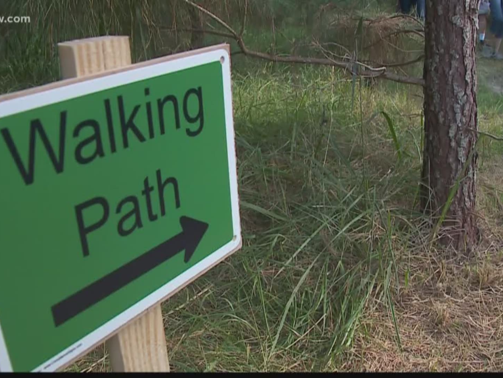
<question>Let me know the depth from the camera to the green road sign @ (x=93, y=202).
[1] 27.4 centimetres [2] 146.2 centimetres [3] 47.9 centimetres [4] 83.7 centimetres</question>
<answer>[4] 83.7 centimetres</answer>
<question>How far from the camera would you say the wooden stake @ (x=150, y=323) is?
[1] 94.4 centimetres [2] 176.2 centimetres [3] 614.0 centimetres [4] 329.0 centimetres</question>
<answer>[1] 94.4 centimetres</answer>
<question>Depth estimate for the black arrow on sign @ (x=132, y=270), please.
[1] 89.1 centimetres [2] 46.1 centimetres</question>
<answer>[1] 89.1 centimetres</answer>
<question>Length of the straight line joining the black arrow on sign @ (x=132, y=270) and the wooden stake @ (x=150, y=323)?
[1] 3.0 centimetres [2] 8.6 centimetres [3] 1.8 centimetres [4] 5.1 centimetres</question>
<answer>[2] 8.6 centimetres</answer>
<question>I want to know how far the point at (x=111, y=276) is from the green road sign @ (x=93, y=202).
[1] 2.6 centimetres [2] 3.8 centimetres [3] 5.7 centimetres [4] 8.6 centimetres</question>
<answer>[4] 8.6 centimetres</answer>
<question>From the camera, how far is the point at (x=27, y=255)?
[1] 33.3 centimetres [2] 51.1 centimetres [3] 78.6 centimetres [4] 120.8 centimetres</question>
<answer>[3] 78.6 centimetres</answer>
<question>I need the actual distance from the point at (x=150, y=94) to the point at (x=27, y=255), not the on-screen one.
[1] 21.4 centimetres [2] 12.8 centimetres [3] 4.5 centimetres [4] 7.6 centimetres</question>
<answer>[1] 21.4 centimetres</answer>
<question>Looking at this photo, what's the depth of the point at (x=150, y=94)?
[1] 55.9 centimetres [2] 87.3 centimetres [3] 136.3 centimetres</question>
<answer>[2] 87.3 centimetres</answer>
